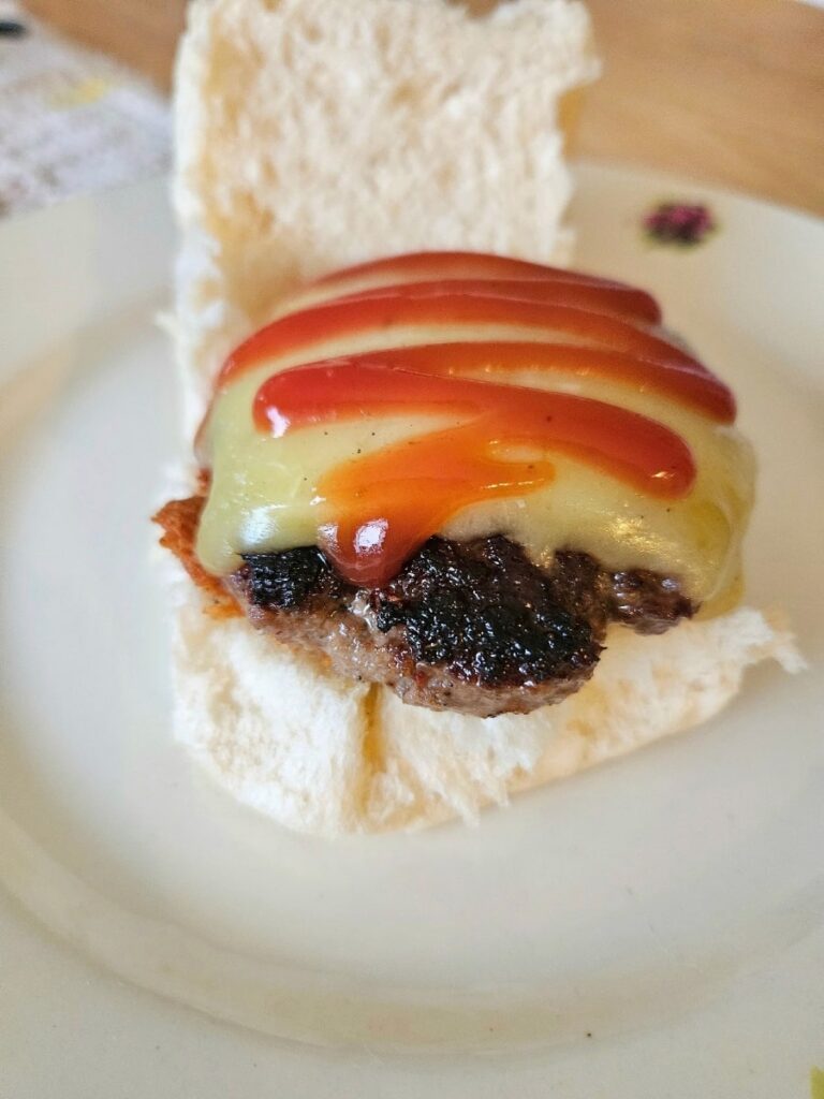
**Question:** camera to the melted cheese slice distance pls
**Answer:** roughly 202 mm

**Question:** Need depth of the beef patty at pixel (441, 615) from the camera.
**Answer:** roughly 198 mm

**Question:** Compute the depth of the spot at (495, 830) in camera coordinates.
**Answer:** roughly 215 mm

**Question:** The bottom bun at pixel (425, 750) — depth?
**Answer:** roughly 218 mm

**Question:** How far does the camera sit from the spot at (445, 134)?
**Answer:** roughly 274 mm

